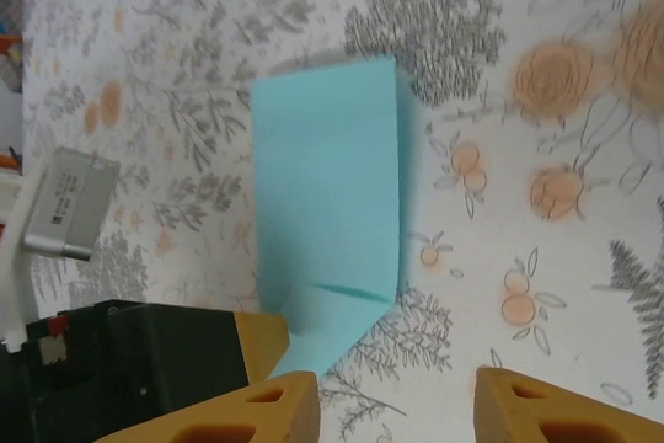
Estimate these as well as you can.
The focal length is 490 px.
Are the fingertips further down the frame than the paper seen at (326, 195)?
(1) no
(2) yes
(2) yes
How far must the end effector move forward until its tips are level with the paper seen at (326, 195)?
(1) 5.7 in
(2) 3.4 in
(1) 5.7 in
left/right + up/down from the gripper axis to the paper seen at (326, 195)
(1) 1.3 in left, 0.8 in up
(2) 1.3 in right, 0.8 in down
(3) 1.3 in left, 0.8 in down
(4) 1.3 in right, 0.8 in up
(3) 1.3 in left, 0.8 in down
